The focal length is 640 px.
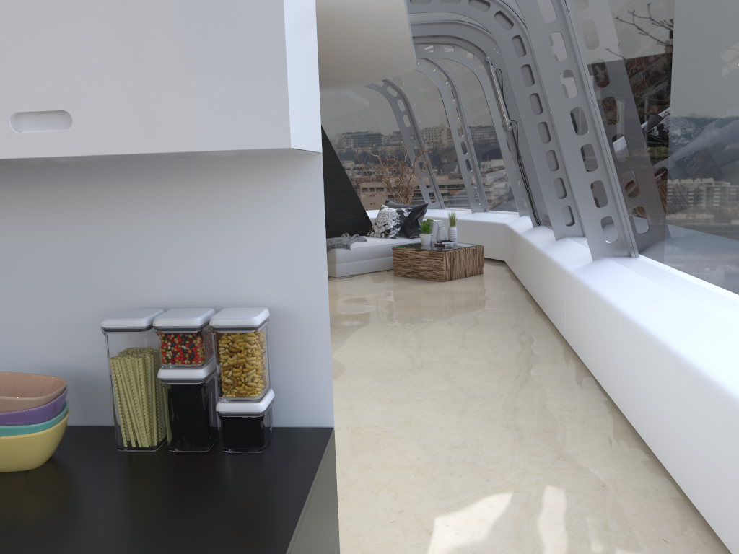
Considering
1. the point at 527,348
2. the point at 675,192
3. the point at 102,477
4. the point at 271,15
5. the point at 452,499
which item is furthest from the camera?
the point at 527,348

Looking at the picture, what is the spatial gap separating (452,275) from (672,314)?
524 cm

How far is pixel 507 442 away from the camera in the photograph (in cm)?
347

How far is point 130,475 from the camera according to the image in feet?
4.44

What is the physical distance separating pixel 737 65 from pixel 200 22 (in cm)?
239

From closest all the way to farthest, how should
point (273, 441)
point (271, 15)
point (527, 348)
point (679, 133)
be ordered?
point (271, 15) < point (273, 441) < point (679, 133) < point (527, 348)

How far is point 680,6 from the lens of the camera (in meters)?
2.97

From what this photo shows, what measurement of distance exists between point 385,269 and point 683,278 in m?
5.64

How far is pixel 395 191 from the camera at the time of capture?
12.1 metres

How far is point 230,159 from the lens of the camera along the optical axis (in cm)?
150

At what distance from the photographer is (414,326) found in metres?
6.11

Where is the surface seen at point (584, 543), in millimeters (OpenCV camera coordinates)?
(846, 1050, 2521)

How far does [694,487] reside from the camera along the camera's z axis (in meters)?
2.66

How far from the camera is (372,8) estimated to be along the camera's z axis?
5.67m

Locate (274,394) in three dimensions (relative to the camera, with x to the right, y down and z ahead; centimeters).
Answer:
(-24, 29, 159)

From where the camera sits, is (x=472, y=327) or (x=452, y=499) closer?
(x=452, y=499)

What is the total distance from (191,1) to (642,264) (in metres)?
4.30

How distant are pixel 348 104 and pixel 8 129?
10897 millimetres

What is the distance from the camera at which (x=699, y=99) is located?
10.1ft

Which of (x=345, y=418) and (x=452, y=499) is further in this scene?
(x=345, y=418)

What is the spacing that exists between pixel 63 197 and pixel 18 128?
1.22ft

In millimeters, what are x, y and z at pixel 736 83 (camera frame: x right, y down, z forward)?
(1539, -813, 2684)

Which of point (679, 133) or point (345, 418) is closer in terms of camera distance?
point (679, 133)
